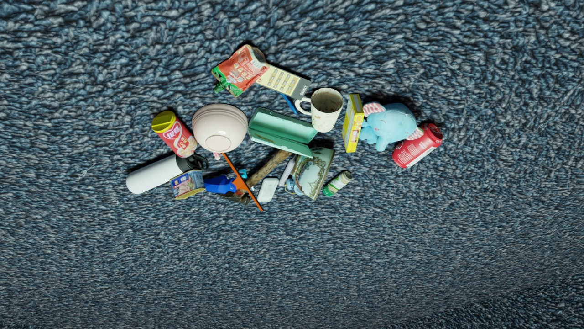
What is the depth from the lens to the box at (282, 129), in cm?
112.1
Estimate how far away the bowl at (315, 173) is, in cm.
121.2
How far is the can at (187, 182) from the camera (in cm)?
120.3
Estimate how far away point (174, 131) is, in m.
1.066
